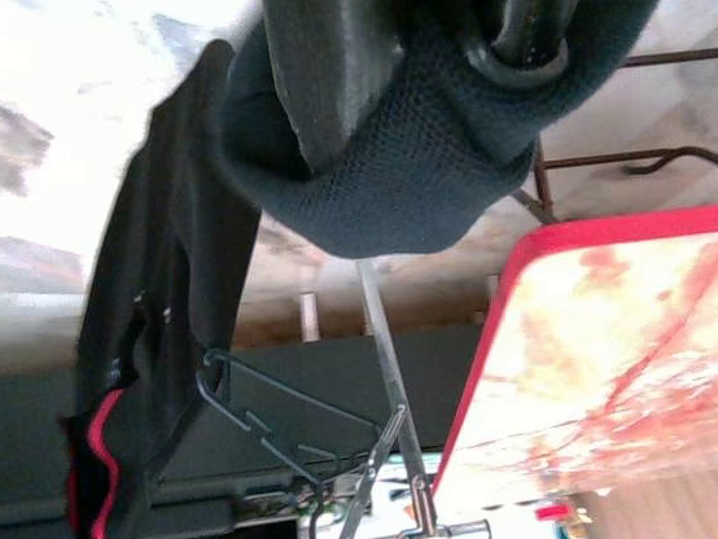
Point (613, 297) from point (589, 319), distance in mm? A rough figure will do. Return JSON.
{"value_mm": 26}

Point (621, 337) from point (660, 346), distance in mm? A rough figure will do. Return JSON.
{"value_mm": 47}

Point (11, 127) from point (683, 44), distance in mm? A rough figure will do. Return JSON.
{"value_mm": 1273}

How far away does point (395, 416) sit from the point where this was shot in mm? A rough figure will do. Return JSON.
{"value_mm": 577}

